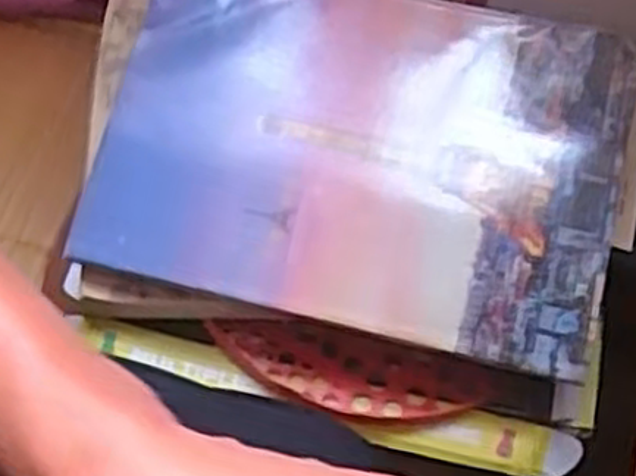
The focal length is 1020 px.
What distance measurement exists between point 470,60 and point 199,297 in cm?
18.3

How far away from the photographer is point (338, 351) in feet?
1.708

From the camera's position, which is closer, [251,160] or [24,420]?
[24,420]

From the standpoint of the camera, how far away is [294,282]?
49.6 cm

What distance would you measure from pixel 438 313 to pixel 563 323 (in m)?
0.060

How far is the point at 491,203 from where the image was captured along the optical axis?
1.658ft

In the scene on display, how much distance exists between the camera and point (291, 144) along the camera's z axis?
1.680 ft

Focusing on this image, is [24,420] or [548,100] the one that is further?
[548,100]

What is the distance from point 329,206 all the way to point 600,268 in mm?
135

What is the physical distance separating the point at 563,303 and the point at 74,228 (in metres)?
0.239

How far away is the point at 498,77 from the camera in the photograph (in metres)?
0.516

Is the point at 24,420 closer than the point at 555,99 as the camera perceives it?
Yes

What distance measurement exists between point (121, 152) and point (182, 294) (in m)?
0.079

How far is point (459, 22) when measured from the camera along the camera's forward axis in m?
0.531

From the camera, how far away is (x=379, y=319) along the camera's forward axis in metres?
0.489

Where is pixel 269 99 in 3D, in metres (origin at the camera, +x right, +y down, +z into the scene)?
(-0.024, -0.070, 0.515)

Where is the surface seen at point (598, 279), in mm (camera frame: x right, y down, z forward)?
(136, 20, 490)

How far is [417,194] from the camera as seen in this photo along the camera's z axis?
507 millimetres

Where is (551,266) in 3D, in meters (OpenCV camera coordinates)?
(0.114, 0.014, 0.494)

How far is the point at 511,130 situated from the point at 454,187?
0.041 meters

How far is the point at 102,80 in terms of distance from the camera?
53.3cm
